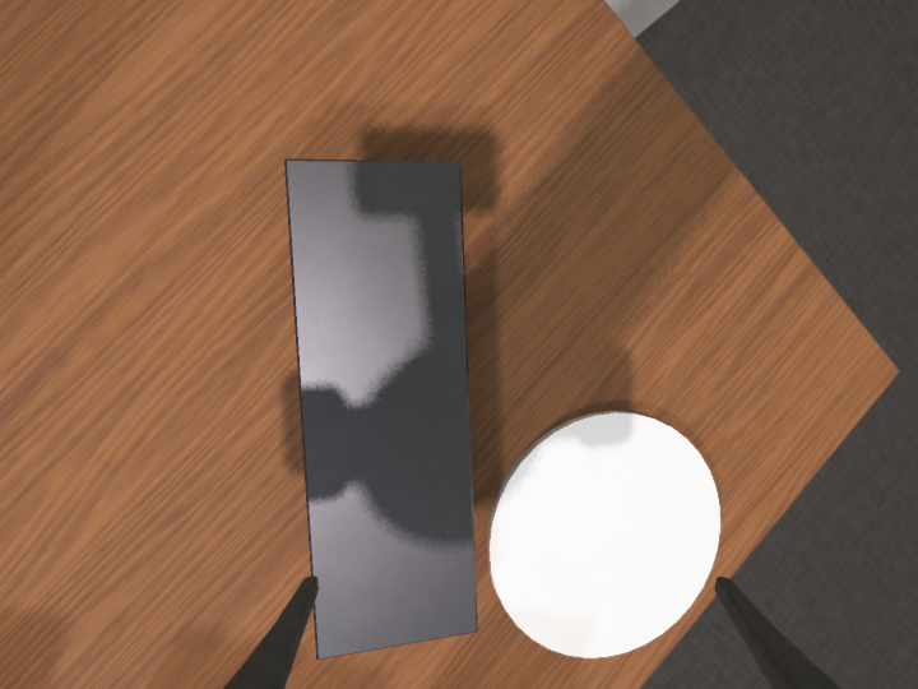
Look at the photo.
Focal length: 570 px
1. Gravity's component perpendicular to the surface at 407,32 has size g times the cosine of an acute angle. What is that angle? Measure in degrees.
about 0°
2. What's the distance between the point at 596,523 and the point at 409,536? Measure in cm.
about 8 cm
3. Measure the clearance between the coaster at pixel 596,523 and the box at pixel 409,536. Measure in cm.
about 1 cm
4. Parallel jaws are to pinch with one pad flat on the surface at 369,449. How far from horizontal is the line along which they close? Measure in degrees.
about 90°
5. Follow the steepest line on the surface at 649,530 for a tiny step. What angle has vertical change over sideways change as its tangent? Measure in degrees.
about 0°
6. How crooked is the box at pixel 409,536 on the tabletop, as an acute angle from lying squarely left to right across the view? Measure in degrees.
about 88°
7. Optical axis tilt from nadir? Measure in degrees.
about 14°
